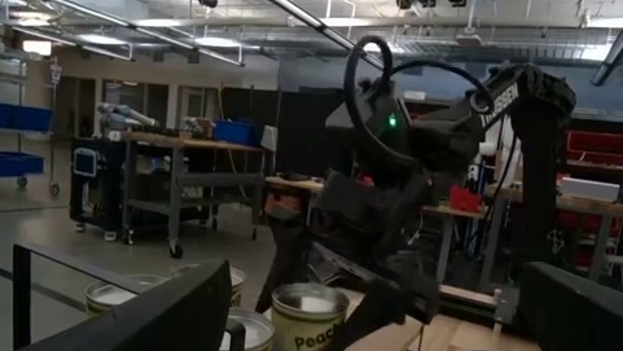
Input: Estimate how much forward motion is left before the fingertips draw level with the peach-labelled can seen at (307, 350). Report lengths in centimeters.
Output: 18.5 centimeters.
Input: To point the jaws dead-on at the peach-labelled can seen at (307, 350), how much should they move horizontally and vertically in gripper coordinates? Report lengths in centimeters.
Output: Left 4.4 centimeters, down 16.7 centimeters.
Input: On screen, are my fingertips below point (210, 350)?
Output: No.
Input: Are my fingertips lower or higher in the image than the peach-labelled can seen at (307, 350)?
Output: Higher.
